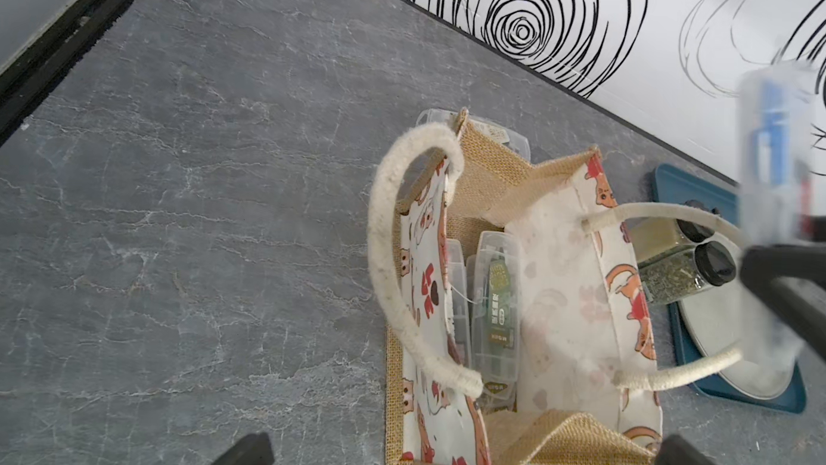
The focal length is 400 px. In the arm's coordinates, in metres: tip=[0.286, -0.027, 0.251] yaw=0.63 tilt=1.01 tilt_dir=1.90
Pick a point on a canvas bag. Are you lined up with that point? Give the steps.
Canvas bag: pixel (584, 419)
Spot straight below the gripper: (322, 442)
Error right in the image ≈ 0.120 m
Error up in the image ≈ 0.010 m
Image right, in the arm's axes = (cos(yaw), sin(yaw)) = (cos(0.63), sin(0.63)) = (0.808, 0.589)
Image up, in the arm's axes = (-sin(yaw), cos(yaw)) = (-0.589, 0.808)
Move = error right × image right + error up × image up = 0.120 × (0.808, 0.589) + 0.010 × (-0.589, 0.808) = (0.091, 0.079) m
Target = tip + move = (0.286, -0.027) + (0.091, 0.079) = (0.377, 0.052) m
Length of the move = √(0.091² + 0.079²) = 0.121 m
Lined up (within 0.02 m)? 0.121 ≥ 0.02, so no
